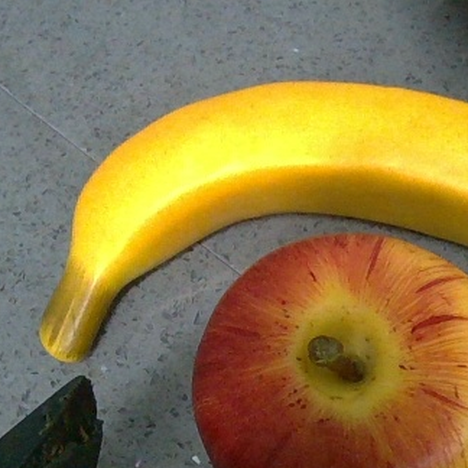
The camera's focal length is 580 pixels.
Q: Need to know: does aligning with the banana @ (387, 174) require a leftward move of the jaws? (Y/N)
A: N
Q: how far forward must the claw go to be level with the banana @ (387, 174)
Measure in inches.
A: Around 3.1 inches forward.
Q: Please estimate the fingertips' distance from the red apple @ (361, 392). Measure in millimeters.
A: 9 millimeters, roughly.
